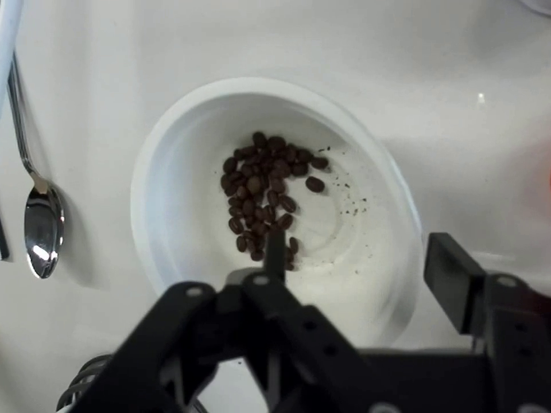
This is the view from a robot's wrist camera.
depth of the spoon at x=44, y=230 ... 32 centimetres.
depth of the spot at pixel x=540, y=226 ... 20 centimetres.
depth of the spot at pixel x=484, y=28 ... 18 centimetres.
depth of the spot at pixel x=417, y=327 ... 24 centimetres.
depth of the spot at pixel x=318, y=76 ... 22 centimetres.
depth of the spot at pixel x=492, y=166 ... 20 centimetres.
